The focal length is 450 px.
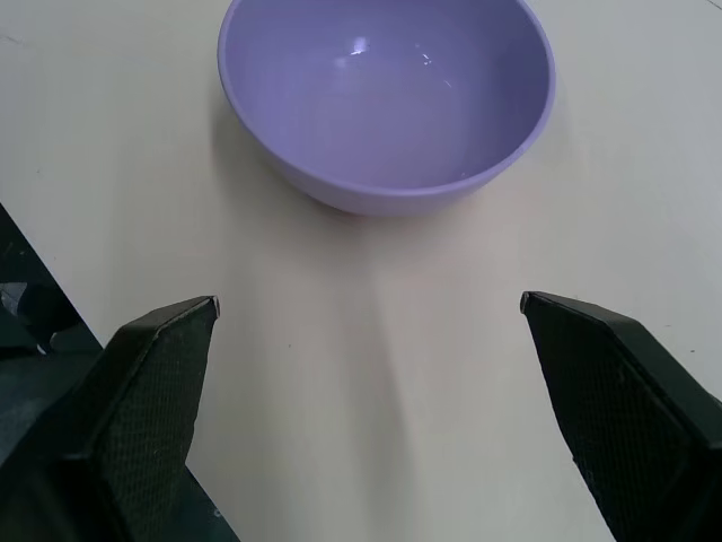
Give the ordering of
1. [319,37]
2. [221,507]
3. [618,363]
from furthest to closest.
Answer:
1. [319,37]
2. [221,507]
3. [618,363]

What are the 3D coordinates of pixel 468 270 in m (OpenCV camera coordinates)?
(0.053, 0.000, 0.210)

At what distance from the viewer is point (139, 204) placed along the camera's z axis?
211mm

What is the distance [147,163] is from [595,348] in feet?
0.704

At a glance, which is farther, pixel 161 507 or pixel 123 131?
pixel 123 131

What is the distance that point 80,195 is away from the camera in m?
0.210

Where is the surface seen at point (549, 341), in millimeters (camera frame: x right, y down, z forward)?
(40, 15, 92)

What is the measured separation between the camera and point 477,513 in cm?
16.9

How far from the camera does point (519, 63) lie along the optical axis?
0.204 meters

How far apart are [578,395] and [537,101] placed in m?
0.146

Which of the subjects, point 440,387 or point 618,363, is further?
point 440,387

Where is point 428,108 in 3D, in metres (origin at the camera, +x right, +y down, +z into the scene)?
(0.038, -0.084, 0.231)

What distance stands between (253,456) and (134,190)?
13.6 centimetres

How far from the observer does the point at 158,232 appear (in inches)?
8.16

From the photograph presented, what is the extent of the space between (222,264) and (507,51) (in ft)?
0.549

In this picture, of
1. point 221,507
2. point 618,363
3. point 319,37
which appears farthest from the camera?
point 319,37

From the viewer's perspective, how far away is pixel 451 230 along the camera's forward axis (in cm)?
21.9

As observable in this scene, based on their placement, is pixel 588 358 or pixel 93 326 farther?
pixel 93 326

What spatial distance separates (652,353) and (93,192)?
0.229m

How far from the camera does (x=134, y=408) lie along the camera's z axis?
0.063 metres

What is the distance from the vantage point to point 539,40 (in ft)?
0.633

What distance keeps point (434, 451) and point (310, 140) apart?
15.0cm

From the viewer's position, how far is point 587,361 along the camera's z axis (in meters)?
0.077
